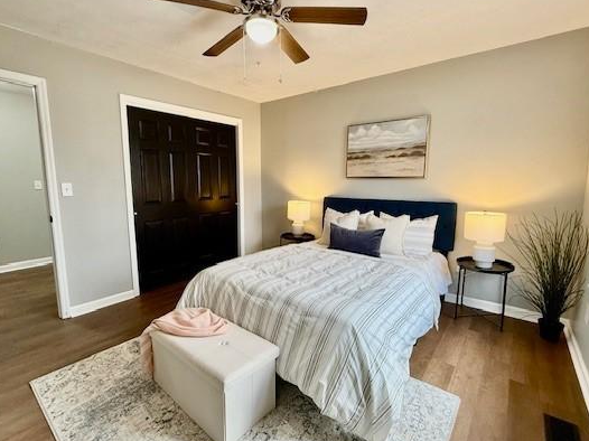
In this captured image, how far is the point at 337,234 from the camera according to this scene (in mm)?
2935

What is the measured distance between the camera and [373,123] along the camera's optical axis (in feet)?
11.0

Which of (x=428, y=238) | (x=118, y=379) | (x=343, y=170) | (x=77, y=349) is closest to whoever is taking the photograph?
(x=118, y=379)

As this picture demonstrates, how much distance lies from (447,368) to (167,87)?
3.76 meters

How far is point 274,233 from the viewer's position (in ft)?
15.0

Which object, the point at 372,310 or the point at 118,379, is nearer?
the point at 372,310

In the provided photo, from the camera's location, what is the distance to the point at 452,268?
3024 millimetres

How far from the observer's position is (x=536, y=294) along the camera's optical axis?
8.50 feet

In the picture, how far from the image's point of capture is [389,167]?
330 cm

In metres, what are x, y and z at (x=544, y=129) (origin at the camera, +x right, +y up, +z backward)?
(2.10, 0.77, -2.45)

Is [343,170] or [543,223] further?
[343,170]

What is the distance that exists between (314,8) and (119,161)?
2463 mm

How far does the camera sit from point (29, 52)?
2430 millimetres

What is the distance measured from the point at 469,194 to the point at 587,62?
1268 millimetres

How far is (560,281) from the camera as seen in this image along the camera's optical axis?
7.42 ft

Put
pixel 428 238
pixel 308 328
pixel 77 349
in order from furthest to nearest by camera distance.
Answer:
pixel 428 238 > pixel 77 349 > pixel 308 328

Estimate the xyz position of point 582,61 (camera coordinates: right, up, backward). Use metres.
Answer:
(2.24, 1.24, -2.26)

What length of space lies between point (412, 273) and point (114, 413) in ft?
6.76

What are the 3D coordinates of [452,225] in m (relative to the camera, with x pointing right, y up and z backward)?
(1.58, -0.05, -2.92)

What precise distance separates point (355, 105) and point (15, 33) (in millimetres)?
3148

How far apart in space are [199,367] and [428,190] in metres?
2.70

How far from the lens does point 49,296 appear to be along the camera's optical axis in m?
3.28
